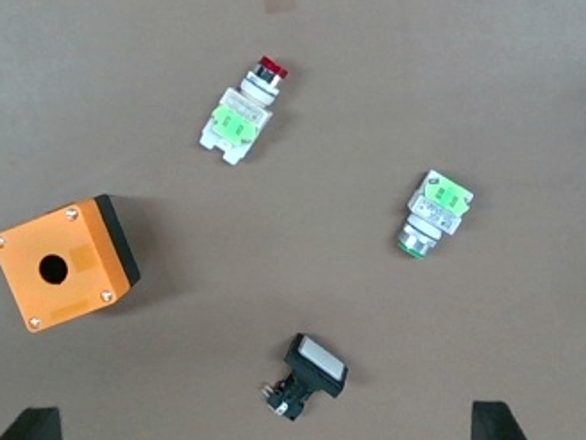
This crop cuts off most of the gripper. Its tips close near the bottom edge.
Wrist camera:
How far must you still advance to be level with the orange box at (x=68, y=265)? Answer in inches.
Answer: 13
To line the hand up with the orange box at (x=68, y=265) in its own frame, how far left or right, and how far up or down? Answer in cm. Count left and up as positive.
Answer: +17, -4
